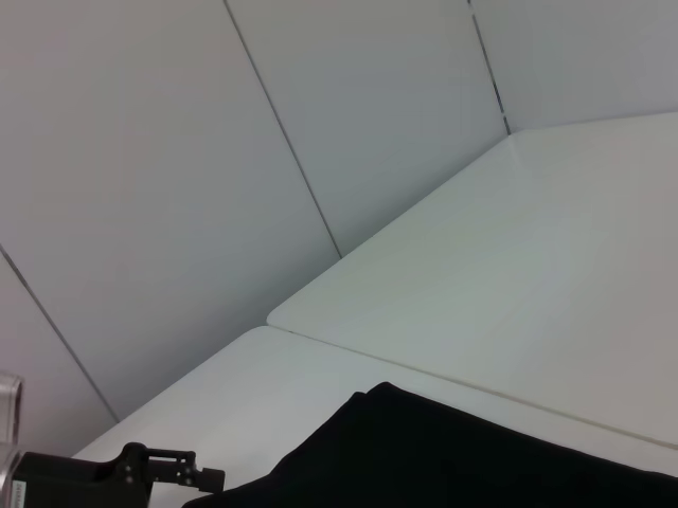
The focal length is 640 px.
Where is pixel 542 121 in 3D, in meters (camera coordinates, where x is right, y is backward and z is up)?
(0.326, -1.064, 0.223)

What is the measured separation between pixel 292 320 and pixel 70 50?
0.41 meters

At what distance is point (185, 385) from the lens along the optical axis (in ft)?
2.54

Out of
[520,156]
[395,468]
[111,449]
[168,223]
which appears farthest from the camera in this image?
[520,156]

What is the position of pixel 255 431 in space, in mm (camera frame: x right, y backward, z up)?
(-86, -621, -169)

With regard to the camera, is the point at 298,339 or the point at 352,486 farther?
the point at 298,339

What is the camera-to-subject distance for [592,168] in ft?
2.81

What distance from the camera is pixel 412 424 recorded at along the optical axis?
52.6 cm

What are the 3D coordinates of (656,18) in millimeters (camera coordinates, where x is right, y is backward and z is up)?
(407, -846, 311)

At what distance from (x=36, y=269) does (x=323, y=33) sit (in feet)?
1.60

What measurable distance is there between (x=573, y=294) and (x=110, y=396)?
0.58 metres

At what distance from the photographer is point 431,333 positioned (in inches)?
25.66

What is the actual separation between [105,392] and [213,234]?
0.805 ft

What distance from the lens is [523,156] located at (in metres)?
1.01

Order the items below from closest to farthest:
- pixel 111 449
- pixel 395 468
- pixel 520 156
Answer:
pixel 395 468, pixel 111 449, pixel 520 156

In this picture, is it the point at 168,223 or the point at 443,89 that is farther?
the point at 443,89

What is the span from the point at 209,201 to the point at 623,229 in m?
0.51

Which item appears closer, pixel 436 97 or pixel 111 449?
pixel 111 449

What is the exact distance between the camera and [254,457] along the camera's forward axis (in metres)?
0.58

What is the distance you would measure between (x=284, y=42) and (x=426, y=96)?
0.26 metres

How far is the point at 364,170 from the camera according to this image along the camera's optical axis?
38.62 inches

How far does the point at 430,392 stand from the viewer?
1.853 feet

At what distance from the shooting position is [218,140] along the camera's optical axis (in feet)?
2.79
